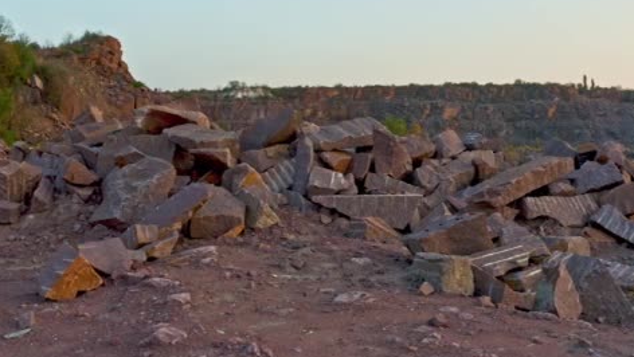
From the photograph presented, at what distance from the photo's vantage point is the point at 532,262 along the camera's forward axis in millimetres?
6378

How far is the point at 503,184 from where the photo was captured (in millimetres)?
8162

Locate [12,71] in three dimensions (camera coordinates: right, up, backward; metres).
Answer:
(-10.97, 3.85, -28.56)

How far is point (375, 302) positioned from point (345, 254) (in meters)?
1.36

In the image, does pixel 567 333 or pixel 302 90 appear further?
pixel 302 90

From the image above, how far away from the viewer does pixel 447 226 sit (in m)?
6.38

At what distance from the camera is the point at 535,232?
26.4 feet

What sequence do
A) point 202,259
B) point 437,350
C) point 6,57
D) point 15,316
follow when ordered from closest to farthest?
1. point 437,350
2. point 15,316
3. point 202,259
4. point 6,57

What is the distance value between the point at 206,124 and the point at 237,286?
3.47 metres

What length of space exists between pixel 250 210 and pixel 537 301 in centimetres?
271

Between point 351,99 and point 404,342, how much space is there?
42.7 metres

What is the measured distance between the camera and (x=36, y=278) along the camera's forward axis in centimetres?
606

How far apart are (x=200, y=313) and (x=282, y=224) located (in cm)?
229

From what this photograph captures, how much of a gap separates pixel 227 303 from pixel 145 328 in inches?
28.2

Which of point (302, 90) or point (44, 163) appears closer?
point (44, 163)

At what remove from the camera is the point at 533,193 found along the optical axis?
8.61 m

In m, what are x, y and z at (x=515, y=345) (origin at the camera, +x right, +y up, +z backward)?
(1.08, -0.91, -4.40)

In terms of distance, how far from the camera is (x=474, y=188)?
8.31 m

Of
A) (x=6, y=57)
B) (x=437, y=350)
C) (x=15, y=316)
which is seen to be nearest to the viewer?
(x=437, y=350)

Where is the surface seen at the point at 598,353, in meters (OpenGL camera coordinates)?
(1.51, -0.94, -4.34)

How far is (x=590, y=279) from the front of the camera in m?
5.48

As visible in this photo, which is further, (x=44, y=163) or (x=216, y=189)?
(x=44, y=163)

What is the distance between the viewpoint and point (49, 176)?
8.42m
